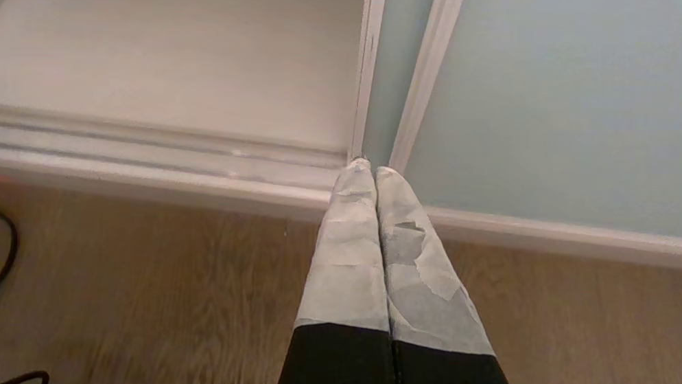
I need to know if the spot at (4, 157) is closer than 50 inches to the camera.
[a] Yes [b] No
[a]
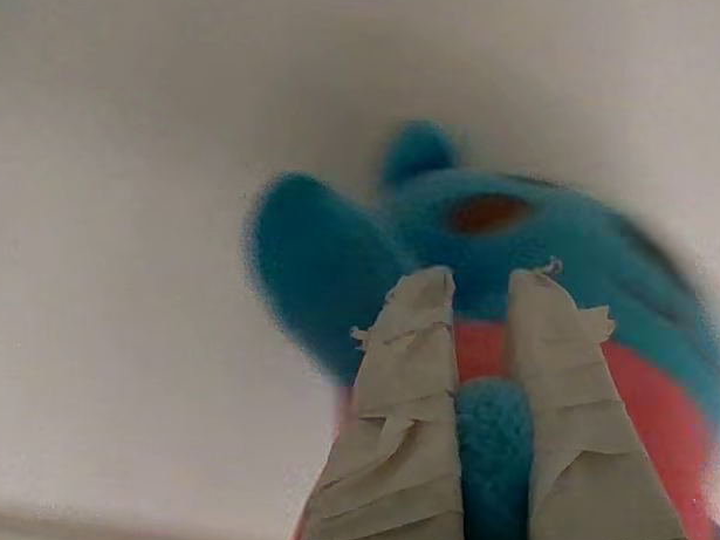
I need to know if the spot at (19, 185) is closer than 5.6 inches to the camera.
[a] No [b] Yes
[a]
